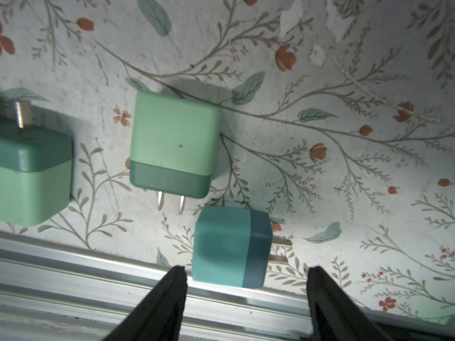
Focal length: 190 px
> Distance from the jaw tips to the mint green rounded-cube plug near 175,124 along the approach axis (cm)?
2.7
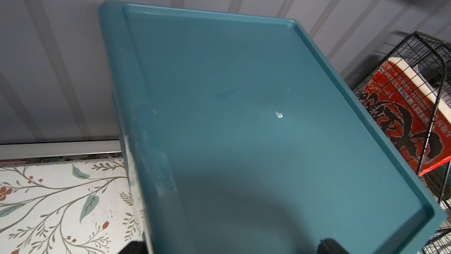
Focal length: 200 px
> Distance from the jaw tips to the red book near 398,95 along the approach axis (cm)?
22.2
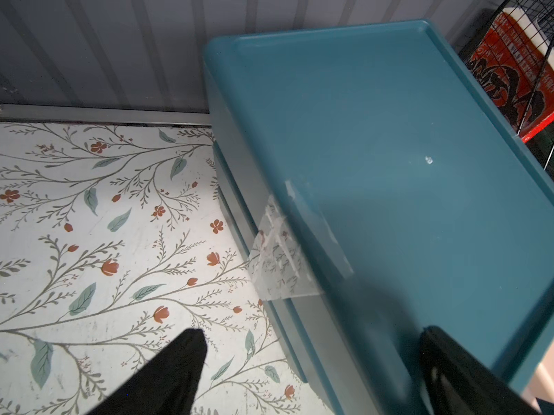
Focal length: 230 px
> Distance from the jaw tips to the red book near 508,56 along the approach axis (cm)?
28.3
